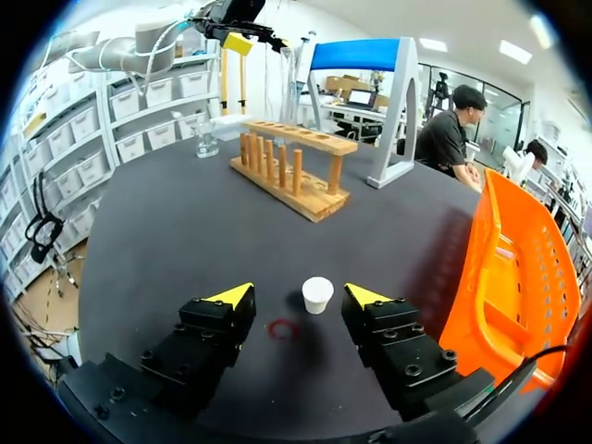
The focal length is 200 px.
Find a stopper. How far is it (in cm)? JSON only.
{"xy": [316, 293], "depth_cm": 12.5}
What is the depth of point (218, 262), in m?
0.178
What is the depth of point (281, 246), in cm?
19.7
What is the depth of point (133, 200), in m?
0.276
